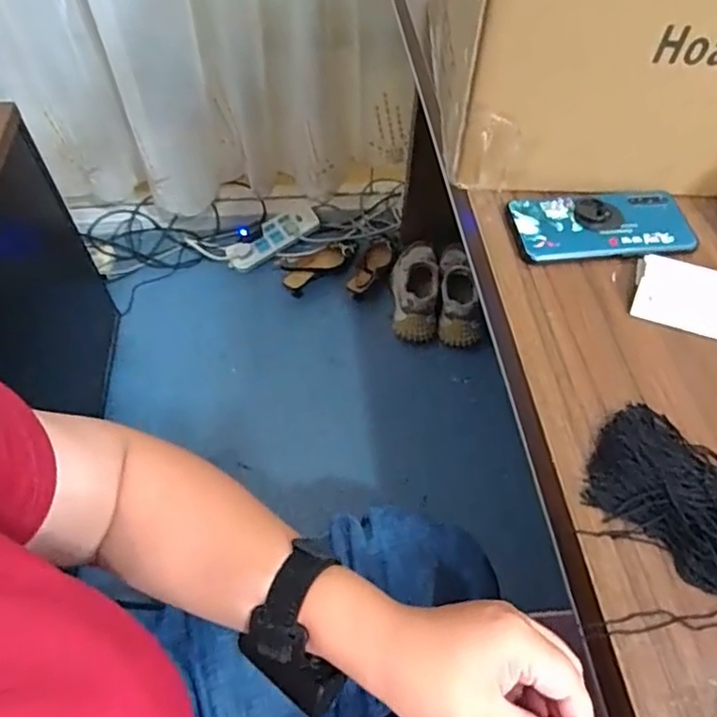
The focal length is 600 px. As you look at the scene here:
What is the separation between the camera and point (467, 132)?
19.58 inches

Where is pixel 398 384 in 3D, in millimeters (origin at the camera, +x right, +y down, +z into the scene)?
(88, 55, 1304)

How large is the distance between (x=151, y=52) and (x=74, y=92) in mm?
186

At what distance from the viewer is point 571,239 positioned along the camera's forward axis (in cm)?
51.1

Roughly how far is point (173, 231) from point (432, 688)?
1.384 metres

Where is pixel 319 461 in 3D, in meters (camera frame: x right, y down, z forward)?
(-0.079, 0.210, 1.251)

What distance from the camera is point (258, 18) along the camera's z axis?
123.3cm

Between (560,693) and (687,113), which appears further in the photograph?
(687,113)

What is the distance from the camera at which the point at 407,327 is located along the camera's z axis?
1.344 m

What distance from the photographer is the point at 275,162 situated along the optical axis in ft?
4.856

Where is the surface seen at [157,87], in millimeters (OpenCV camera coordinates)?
(-412, -559, 1235)

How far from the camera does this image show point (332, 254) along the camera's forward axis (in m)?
1.477

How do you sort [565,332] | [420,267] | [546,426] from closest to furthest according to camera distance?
[546,426] → [565,332] → [420,267]

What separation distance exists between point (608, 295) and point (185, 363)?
1.092 m

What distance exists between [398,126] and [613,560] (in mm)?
1192

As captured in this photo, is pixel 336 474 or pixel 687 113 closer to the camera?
pixel 687 113

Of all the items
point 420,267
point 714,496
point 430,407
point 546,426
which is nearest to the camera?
point 714,496

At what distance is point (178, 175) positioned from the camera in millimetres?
1358

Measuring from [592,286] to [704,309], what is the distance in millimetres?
87

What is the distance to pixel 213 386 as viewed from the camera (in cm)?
137.8

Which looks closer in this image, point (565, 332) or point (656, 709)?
point (656, 709)

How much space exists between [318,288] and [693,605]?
1.153 metres

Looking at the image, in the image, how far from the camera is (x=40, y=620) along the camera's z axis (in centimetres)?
23.1
